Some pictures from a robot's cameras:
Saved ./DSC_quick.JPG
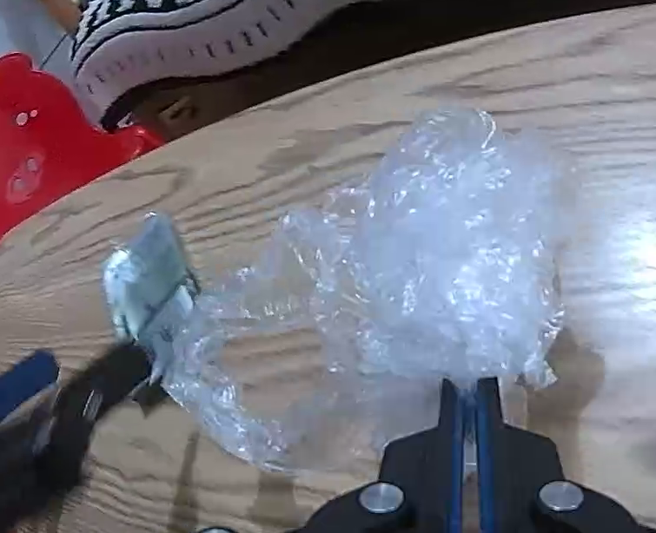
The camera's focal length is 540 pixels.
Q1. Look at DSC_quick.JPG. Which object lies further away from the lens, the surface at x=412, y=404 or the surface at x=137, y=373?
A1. The surface at x=137, y=373

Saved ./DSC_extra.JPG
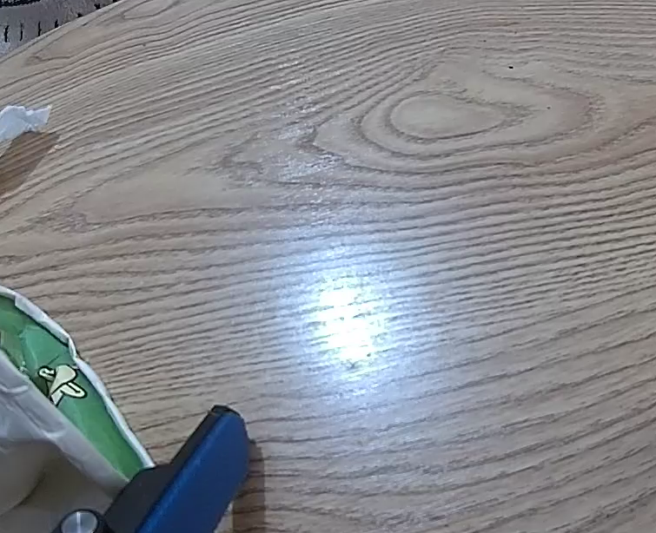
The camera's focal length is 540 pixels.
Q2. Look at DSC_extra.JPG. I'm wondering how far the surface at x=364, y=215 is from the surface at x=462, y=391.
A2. 6.1 cm

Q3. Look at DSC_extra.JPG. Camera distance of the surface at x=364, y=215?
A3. 15.7 cm

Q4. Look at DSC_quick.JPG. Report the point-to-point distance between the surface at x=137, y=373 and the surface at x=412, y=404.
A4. 11.6 cm

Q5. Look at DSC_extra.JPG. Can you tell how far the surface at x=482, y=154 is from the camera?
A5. 16.2 cm

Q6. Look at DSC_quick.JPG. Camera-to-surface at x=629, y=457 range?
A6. 12.5 cm

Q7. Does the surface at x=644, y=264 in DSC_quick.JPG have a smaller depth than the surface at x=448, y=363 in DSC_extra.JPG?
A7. No

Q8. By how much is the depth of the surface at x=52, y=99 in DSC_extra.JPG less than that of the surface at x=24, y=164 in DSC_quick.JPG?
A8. 60.5 cm

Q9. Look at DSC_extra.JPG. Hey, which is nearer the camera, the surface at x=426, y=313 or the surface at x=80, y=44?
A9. The surface at x=426, y=313

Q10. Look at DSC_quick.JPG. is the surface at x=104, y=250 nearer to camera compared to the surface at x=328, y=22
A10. Yes

